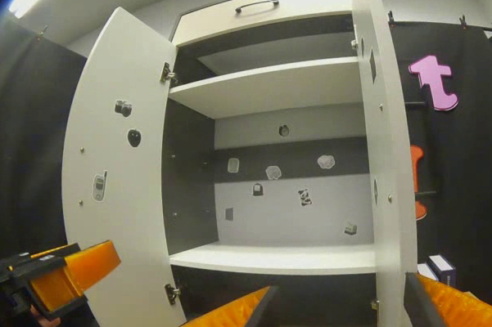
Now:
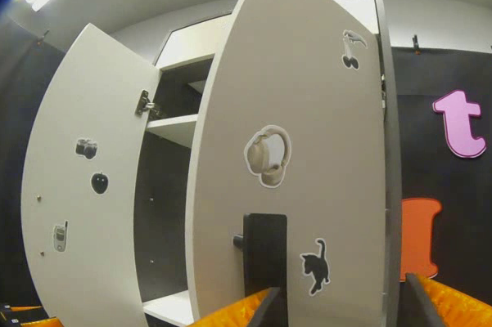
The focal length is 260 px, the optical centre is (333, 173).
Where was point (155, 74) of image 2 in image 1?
[172, 49]
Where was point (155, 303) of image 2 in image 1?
[181, 255]
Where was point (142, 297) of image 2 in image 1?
[169, 250]
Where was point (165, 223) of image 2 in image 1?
[186, 178]
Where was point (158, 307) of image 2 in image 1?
[184, 258]
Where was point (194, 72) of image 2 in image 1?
[204, 48]
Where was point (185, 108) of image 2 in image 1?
[199, 77]
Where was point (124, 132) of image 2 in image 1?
[152, 95]
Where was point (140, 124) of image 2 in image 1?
[164, 90]
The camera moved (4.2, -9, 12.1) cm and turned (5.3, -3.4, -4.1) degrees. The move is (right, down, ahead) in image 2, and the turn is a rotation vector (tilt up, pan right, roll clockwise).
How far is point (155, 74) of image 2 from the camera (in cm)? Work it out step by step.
In image 1: (172, 49)
Lens distortion: too large to triangulate
Depth by eye ≈ 45.0 cm
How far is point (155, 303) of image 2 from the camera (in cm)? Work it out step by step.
In image 1: (181, 255)
Lens distortion: too large to triangulate
Depth by eye ≈ 43.4 cm
